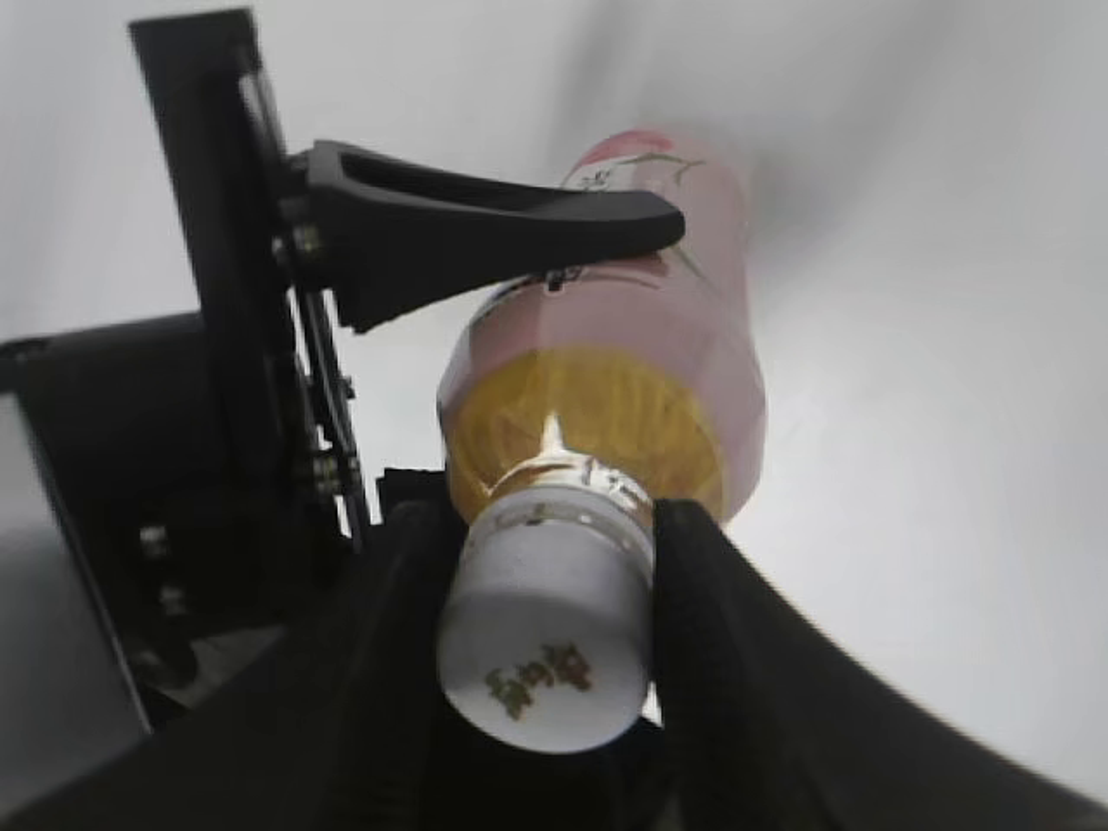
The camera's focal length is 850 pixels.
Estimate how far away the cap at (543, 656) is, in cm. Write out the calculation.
Actual size ≈ 3.2 cm
Opposite edges: (541, 750), (548, 487)
Size in the image = √((548 − 541)² + (750 − 487)²) = 263 px
Distance from the camera = focal length × actual size / size in the image = 850 × 3.2 / 263 = 10.3 cm
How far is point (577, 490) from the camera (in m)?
0.12
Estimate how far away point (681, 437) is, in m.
0.14
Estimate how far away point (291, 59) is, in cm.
36.5
